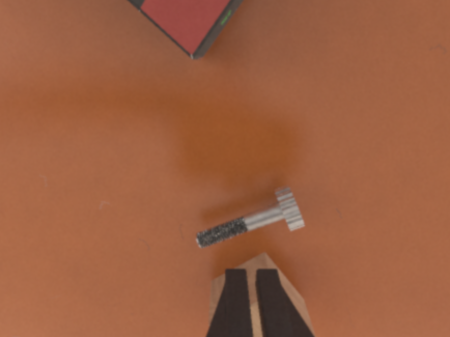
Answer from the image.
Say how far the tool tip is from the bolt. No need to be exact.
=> about 0.03 m
